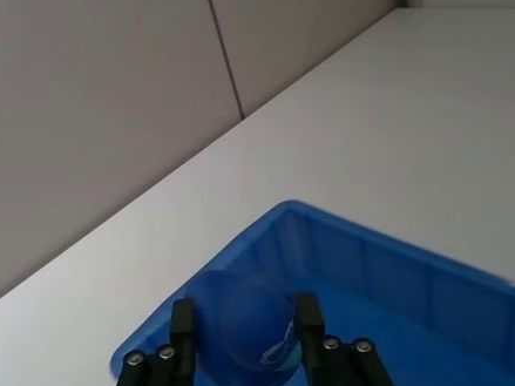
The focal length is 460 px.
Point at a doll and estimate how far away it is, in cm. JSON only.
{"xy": [241, 336], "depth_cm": 14.8}
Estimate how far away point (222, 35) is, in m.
0.568
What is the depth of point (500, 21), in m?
0.674
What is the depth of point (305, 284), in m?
0.354
